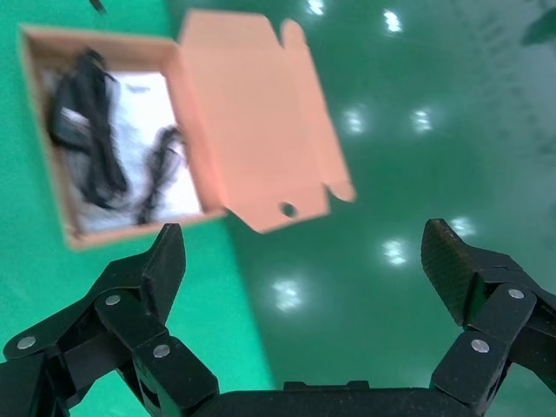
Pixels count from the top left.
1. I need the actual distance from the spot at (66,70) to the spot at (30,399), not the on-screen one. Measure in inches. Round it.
19
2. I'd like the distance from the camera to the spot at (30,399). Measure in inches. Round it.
3
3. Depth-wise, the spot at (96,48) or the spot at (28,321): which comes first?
spot at (28,321)
